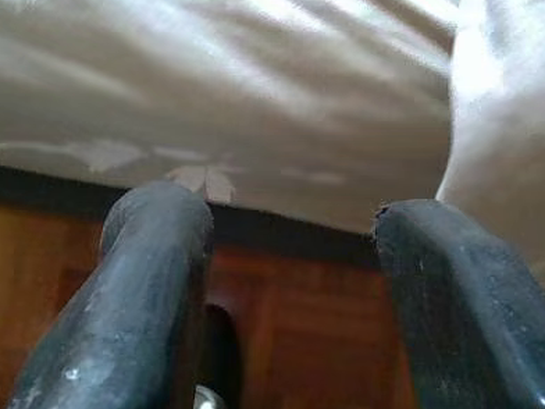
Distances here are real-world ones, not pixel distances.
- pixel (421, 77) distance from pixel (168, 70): 0.117 metres.
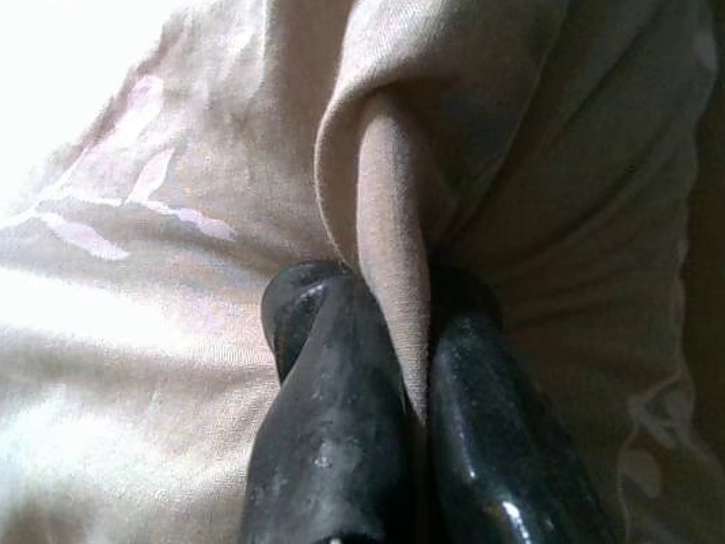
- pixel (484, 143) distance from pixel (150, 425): 0.084 metres.
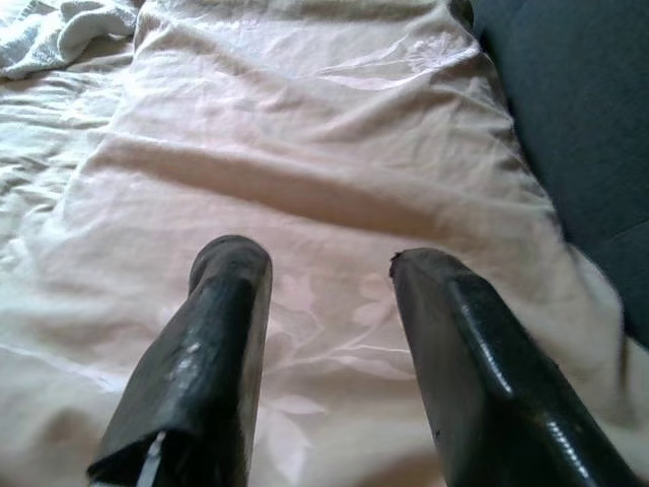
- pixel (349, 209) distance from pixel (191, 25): 0.292 metres.
